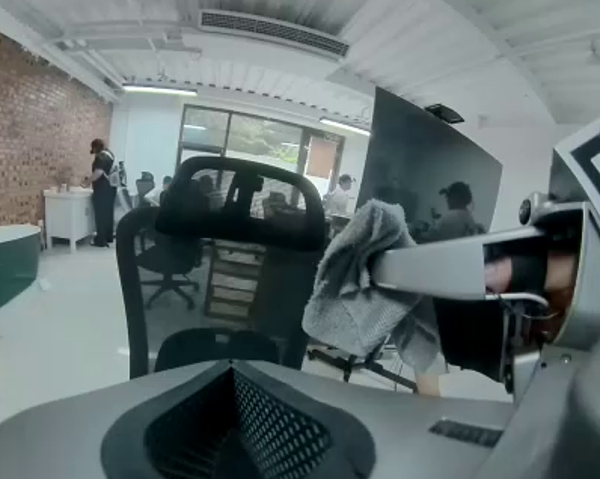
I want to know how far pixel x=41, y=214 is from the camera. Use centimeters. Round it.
162 cm.
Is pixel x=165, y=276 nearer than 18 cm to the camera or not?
No.
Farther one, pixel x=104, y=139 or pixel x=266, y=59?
Pixel x=104, y=139.
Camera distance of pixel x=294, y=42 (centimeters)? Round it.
168 cm.
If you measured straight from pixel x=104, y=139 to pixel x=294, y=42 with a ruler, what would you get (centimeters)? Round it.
362 cm.
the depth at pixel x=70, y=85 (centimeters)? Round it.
162 cm.
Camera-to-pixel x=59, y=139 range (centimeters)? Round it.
172 cm.
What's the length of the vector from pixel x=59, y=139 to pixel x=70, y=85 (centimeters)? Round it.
78 cm.
